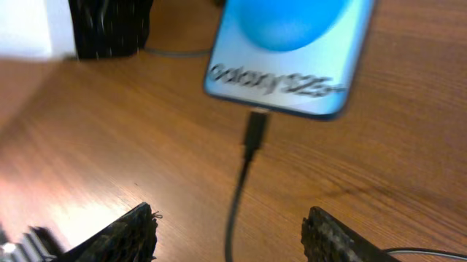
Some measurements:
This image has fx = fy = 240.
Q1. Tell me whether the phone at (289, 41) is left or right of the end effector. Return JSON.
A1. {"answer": "right"}

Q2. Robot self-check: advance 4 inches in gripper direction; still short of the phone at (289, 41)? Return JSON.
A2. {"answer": false}

